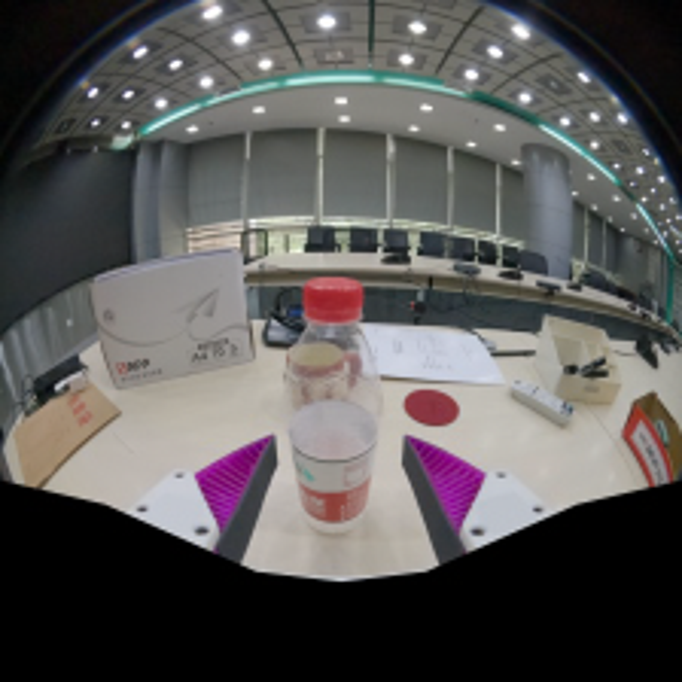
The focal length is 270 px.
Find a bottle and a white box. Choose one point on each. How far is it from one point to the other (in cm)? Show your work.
Bottle: pixel (333, 382), depth ~ 13.7 cm
White box: pixel (156, 321), depth ~ 38.2 cm
Offset across the image ~ 32.5 cm
Depth offset = 38.2 - 13.7 = 24.5 cm
Distance = sqrt(offset across the image**2 + depth offset**2) = sqrt(32.5**2 + 24.5**2) = 40.7 cm
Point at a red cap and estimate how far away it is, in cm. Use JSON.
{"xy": [324, 299], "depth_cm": 13.0}
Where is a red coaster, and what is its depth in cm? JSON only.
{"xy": [430, 409], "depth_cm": 38.4}
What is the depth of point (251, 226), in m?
4.395
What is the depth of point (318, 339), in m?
0.138
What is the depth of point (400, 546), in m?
0.186
